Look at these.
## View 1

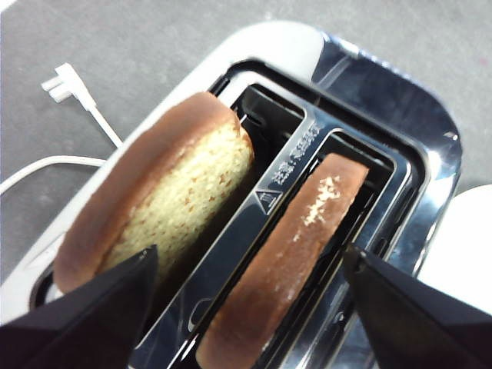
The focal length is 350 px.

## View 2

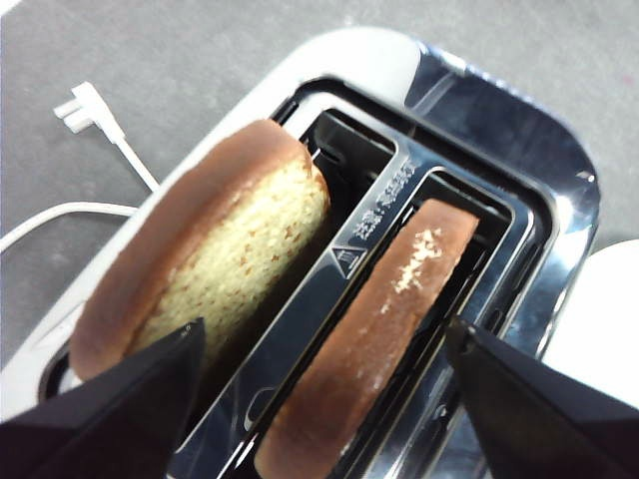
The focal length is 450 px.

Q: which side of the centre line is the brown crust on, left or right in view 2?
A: left
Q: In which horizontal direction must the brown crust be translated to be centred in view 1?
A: right
